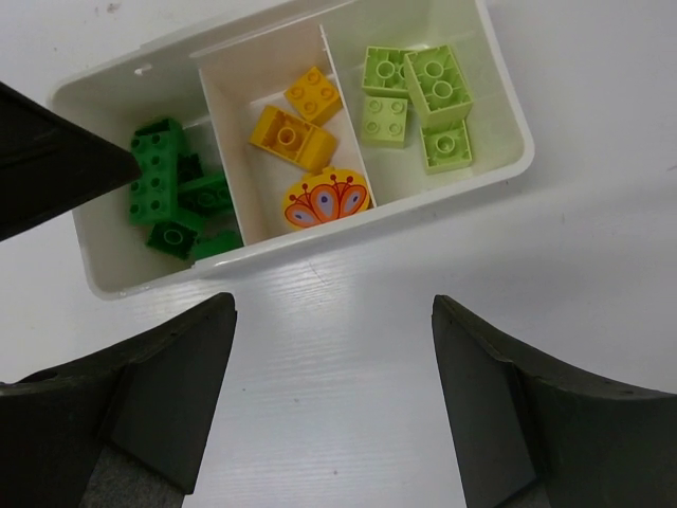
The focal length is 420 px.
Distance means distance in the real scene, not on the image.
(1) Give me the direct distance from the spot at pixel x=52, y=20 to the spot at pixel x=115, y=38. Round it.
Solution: 6 cm
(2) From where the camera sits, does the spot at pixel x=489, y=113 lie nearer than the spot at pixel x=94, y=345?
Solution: Yes
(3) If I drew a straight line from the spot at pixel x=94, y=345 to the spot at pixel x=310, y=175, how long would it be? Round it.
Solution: 23 cm
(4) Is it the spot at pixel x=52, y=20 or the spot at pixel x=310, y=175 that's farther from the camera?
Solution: The spot at pixel x=52, y=20
